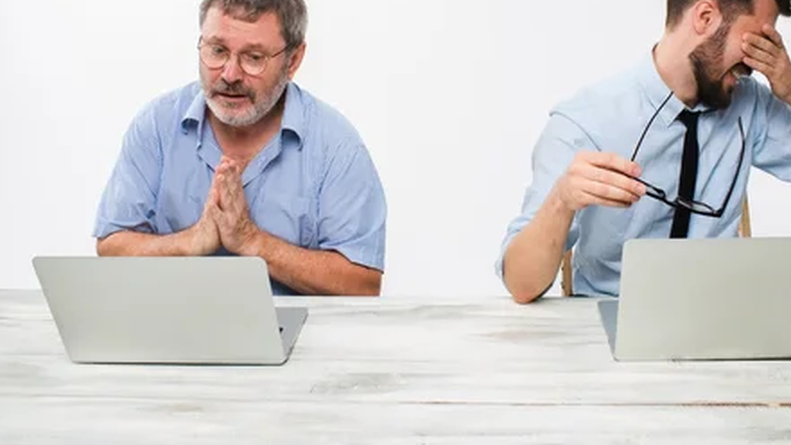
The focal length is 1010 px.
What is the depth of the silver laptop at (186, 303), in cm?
145.1
